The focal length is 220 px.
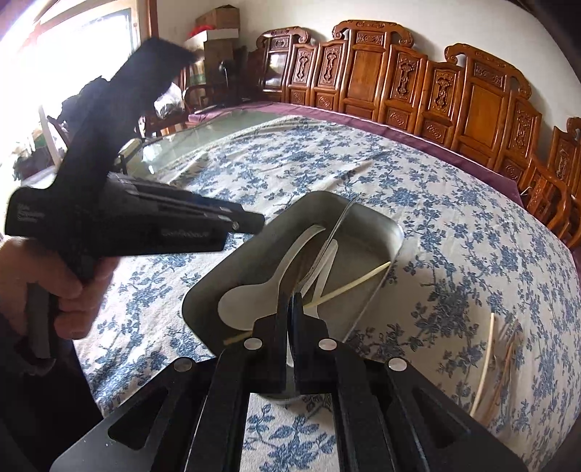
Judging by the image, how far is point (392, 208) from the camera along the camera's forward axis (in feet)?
1.057

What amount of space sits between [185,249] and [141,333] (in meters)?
0.176

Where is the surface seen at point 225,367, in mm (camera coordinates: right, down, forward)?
(-21, 41, 65)

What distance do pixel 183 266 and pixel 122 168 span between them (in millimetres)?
387

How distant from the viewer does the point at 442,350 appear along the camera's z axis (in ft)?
0.554

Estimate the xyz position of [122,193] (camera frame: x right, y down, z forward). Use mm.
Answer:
(-69, -21, 72)

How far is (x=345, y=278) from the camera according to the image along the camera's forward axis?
0.766ft

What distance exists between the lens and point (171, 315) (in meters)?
0.208

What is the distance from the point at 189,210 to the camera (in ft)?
0.326

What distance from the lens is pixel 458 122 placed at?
0.755 metres

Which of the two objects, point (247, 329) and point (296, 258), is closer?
point (247, 329)

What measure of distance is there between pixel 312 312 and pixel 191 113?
166.9 centimetres

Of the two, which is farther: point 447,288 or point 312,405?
point 447,288

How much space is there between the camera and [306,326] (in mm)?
92

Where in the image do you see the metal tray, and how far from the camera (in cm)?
[390,227], 22.2 cm

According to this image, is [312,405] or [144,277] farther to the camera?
[144,277]

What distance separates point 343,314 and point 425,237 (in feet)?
0.579

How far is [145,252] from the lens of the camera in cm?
8.0
